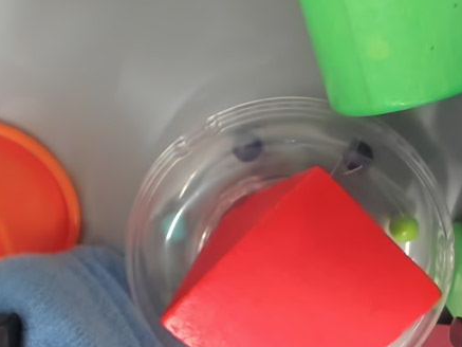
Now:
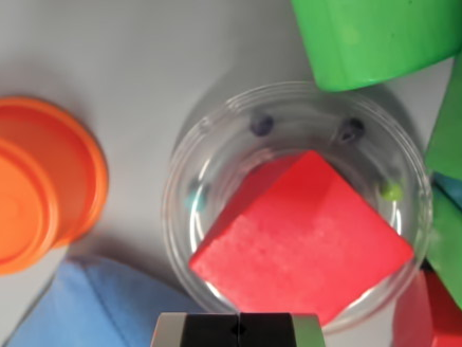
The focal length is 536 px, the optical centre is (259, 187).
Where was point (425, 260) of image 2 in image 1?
[445, 313]
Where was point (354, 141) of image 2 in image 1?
[362, 171]
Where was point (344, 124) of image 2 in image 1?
[350, 150]
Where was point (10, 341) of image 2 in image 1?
out of view
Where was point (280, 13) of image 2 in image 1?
[275, 13]
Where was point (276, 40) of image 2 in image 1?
[269, 46]
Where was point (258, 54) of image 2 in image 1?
[247, 62]
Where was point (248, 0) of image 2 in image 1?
out of view
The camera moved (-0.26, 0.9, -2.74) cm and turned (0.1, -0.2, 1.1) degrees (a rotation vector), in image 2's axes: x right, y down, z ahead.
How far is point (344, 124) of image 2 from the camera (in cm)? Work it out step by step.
In image 1: (350, 150)
Lens distortion: small
Without the rotation = (350, 150) rotated by (-0.1, 0.2, -1.1) degrees = (351, 149)
Parallax in y = 149 - 124 = 25 px
Pixels from centre = 149 - 187 = -38 px
Depth = (focal length * move down - pixels from centre * move ahead) / parallax = (536 * 0.9 - (-38) * (-2.74)) / 25 = (482.4 - 104.12) / 25 = 378.28 / 25 = 15.1 cm
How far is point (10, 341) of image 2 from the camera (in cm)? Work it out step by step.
In image 1: out of view, so can't triangulate
Depth by eye ≈ 18.6 cm
